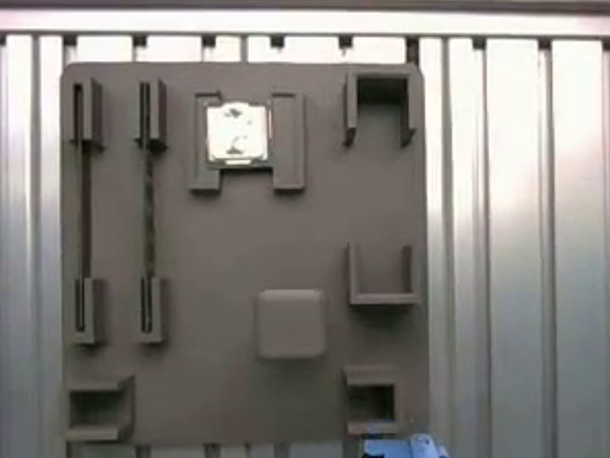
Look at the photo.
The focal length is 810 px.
Input: Estimate the distance from the camera to the spot at x=233, y=288. Roughly is fine.
Output: Roughly 466 millimetres
Input: Calculate the distance from the spot at x=107, y=426 to the spot at x=173, y=52. Roughly is fine.
Output: Roughly 214 millimetres
Input: Depth of the spot at x=543, y=339 from the viewer? Roughly is fine.
Output: Roughly 466 millimetres
Input: what depth is the spot at x=409, y=3 at
Roughly is fine.
Output: Roughly 490 millimetres
Input: What's the range from the camera to the spot at x=107, y=426? Roughly is fine.
Output: Roughly 435 millimetres
Input: Along the viewing direction, how far away is the spot at x=173, y=52? Roughly is fine.
Output: Roughly 486 millimetres
Input: Give me the range from the camera to the spot at x=165, y=350. Roughly is fine.
Output: Roughly 464 millimetres
